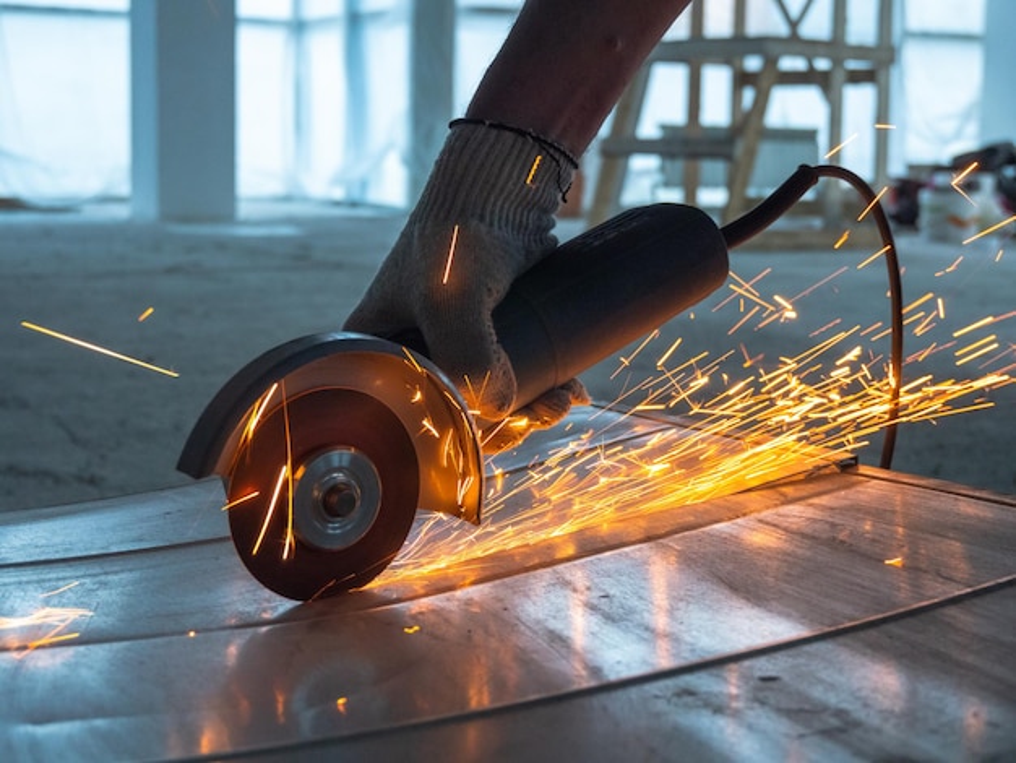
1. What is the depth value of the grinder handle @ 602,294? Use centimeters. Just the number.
123.5
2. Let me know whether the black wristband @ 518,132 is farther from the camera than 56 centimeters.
yep
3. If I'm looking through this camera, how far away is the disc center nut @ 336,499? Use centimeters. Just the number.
114.4
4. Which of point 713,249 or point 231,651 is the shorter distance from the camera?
point 231,651
